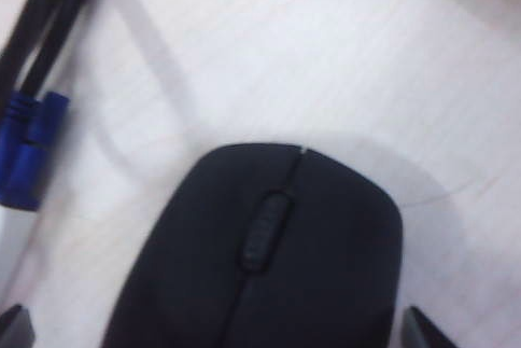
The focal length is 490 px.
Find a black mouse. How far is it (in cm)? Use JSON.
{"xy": [265, 273], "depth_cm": 10.4}
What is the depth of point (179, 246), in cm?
11.4
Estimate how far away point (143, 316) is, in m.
0.108
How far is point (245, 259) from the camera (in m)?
0.106
